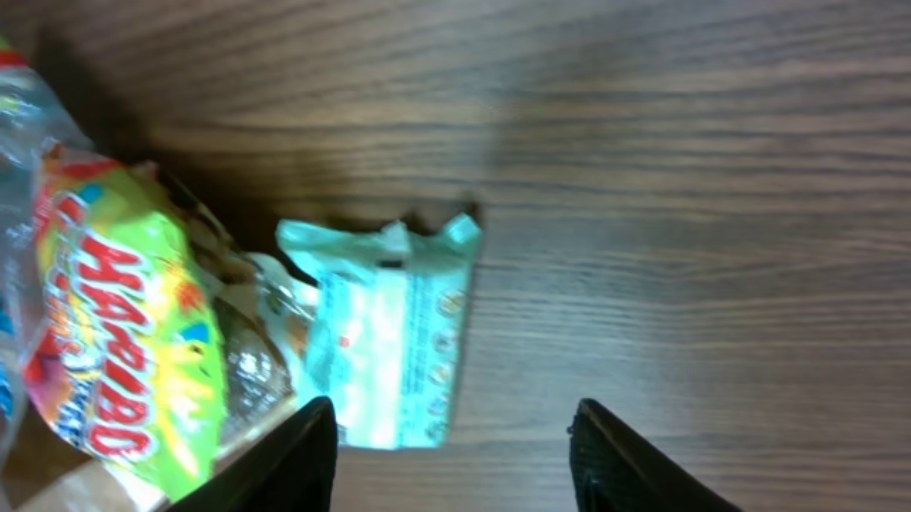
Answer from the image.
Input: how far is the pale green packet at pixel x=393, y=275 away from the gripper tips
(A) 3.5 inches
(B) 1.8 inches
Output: A
